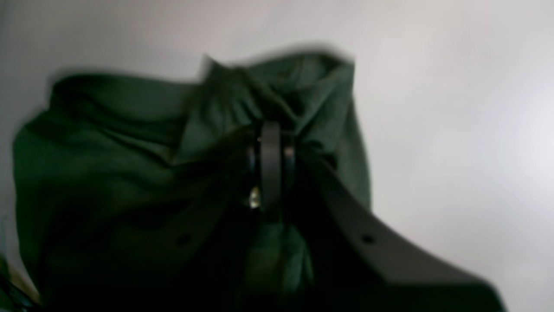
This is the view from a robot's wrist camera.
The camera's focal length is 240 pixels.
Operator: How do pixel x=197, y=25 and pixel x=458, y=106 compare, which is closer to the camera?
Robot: Pixel x=458, y=106
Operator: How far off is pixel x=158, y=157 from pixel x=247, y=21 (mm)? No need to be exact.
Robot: About 112mm
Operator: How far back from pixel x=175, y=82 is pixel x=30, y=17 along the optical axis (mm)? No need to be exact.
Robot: About 41mm
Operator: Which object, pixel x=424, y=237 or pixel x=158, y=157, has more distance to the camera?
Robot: Pixel x=158, y=157
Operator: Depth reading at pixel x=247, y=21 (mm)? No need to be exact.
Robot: About 162mm
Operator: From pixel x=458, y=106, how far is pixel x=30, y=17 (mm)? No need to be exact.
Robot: About 348mm
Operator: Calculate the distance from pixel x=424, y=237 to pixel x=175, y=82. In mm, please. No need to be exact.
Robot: About 186mm
